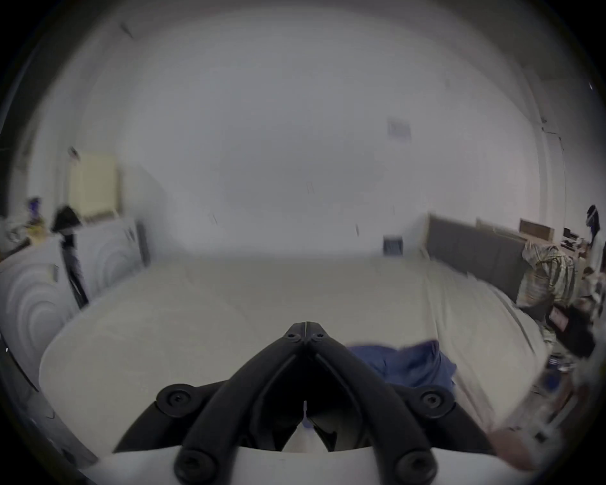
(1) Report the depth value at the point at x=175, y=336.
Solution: 15.9 inches.
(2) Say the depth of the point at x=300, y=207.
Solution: 45.3 inches.
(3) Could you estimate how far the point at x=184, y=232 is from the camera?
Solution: 43.9 inches.
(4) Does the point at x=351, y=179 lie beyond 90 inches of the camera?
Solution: No.
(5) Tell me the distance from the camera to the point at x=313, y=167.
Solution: 42.9 inches.
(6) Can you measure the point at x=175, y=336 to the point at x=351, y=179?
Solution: 47.7 inches.
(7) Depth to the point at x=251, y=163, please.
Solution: 41.3 inches.
